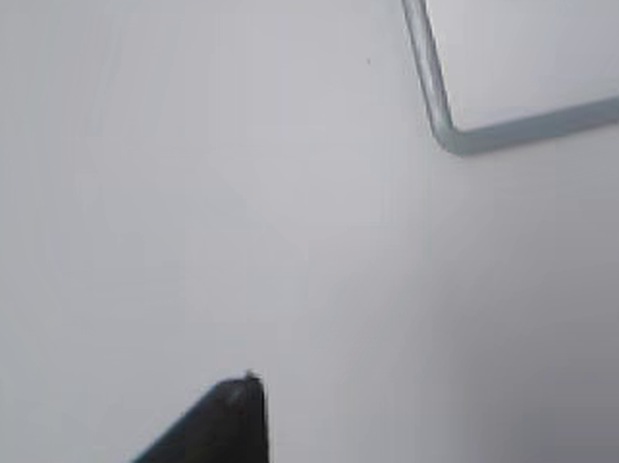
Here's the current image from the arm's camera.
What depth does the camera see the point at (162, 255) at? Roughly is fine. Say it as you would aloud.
Fourteen inches.
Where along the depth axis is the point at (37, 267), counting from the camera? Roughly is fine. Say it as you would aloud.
Fourteen inches.
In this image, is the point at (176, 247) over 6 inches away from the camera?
Yes.
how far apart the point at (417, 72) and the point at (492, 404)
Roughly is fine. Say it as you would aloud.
Five inches.
